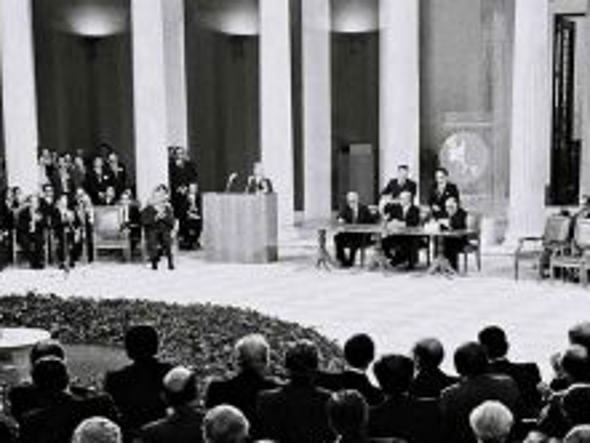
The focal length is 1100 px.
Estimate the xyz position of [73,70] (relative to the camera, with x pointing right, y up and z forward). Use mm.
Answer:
(-4733, 3261, 23898)

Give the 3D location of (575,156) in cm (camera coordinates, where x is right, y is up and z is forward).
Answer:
(605, 141, 2324)

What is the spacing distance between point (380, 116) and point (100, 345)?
12.8m

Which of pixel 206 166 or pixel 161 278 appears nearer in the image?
pixel 161 278

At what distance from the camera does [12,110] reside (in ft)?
66.7

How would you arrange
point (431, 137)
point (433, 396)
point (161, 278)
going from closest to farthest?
1. point (433, 396)
2. point (161, 278)
3. point (431, 137)

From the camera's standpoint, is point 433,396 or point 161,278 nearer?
point 433,396

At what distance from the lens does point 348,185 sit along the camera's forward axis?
77.5 feet

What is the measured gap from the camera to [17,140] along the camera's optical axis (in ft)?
66.7

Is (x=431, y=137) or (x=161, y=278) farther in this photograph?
(x=431, y=137)

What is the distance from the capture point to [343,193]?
23556mm

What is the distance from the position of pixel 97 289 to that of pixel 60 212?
2.65 meters

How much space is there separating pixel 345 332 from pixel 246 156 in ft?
38.7

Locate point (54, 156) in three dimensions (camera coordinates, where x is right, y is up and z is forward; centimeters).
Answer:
(-458, 127, 2142)

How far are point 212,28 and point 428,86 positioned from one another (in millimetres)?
4832

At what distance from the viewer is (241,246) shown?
18809mm

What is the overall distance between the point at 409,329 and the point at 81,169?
9243mm

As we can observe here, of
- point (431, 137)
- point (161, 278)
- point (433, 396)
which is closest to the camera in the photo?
point (433, 396)

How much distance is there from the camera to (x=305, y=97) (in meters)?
23.1

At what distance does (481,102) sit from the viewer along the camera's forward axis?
74.0ft

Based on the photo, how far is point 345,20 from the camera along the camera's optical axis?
2315cm

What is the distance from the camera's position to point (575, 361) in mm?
6697

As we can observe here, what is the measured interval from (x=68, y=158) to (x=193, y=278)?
208 inches
